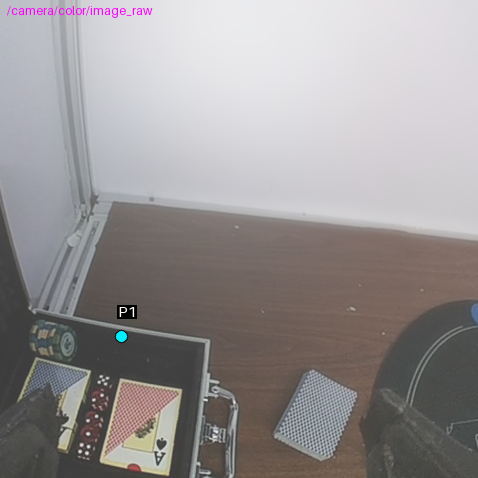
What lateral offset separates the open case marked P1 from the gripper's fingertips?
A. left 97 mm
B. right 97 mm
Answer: A
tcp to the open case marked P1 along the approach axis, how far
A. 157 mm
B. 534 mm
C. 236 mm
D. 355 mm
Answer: C
